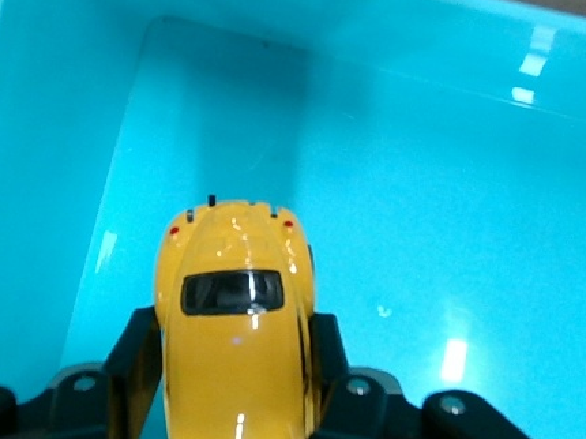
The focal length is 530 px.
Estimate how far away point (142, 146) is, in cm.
27.1
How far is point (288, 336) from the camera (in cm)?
13.5
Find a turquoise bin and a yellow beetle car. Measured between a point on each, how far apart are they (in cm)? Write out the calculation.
Turquoise bin: at (38, 107), depth ≈ 20.8 cm
Yellow beetle car: at (235, 331), depth ≈ 13.3 cm
Gap across the image ≈ 10.4 cm
Depth gap = 20.8 - 13.3 = 7.5 cm
Straight-line distance = sqrt(gap across the image^2 + depth gap^2) = sqrt(10.4^2 + 7.5^2) = 12.8 cm
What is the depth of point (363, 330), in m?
0.25
